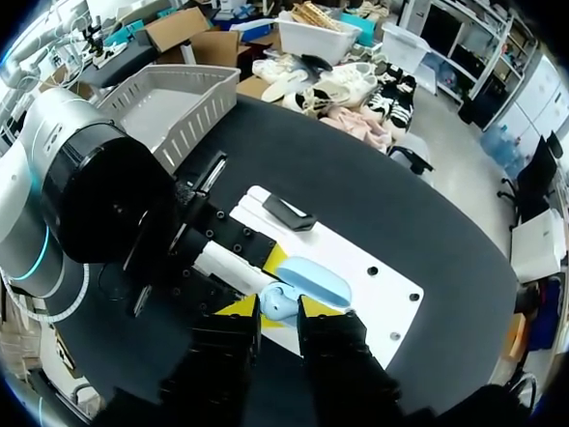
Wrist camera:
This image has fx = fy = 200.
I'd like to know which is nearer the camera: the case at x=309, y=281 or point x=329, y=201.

The case at x=309, y=281 is closer to the camera.

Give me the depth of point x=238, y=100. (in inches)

It's roughly 14.8 in from the lens.

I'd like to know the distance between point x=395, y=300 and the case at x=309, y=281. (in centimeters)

roughly 20.2 cm

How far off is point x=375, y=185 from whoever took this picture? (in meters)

It's roughly 0.304 m from the lens.

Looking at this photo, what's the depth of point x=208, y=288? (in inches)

Point x=208, y=288 sits about 4.5 in away.

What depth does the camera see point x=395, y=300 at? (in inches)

About 9.0 in.

